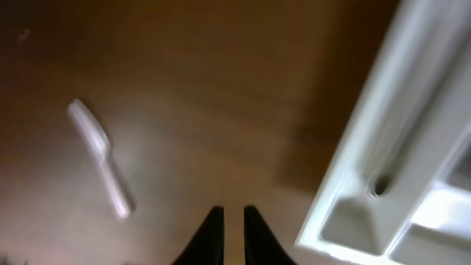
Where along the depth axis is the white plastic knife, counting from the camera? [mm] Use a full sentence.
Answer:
The camera is separated from the white plastic knife by 309 mm.
